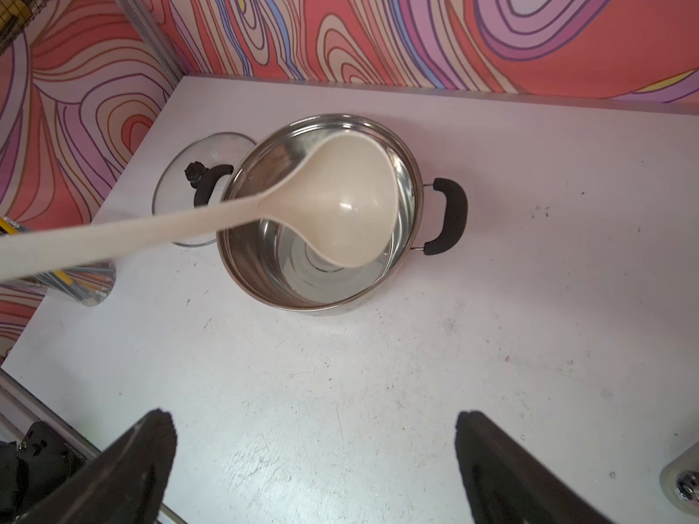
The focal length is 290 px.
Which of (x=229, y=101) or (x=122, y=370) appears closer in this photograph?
(x=122, y=370)

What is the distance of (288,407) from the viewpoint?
1.284ft

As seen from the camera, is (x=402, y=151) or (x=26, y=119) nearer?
(x=402, y=151)

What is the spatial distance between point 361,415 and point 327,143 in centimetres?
31.1

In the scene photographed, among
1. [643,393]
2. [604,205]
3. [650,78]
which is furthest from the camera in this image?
[650,78]

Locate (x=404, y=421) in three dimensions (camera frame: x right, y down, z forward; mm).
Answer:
(65, 182, 367)

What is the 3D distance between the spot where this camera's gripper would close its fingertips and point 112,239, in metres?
0.13

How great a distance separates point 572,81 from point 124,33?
86.5 centimetres

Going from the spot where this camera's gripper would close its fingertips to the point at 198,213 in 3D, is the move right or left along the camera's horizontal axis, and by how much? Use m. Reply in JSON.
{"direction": "left", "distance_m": 0.081}

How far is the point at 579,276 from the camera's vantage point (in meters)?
0.40

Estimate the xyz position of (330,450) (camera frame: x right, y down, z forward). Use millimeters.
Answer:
(-27, 220, 367)

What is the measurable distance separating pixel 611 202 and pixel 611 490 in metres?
0.31

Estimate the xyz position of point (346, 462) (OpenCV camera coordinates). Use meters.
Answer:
(-0.006, 0.229, 0.360)

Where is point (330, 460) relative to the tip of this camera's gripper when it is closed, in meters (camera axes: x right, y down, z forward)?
(-0.016, 0.179, 0.268)

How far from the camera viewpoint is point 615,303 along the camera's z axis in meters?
0.38

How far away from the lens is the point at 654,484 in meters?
0.32

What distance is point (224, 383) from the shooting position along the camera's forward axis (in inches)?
16.29

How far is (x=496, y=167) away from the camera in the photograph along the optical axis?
0.47 meters

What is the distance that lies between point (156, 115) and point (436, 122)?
0.68 metres

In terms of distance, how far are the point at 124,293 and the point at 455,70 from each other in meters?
0.70

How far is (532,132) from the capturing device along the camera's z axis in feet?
1.58

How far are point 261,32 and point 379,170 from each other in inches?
22.15

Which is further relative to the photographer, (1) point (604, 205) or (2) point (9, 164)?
(2) point (9, 164)

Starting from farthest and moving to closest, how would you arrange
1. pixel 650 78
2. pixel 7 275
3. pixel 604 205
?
pixel 650 78
pixel 604 205
pixel 7 275

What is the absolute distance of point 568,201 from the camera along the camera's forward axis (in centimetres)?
43.5

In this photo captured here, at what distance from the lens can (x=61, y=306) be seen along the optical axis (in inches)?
19.96

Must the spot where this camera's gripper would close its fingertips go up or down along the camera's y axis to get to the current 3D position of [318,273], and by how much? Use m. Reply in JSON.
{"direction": "up", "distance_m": 0.033}
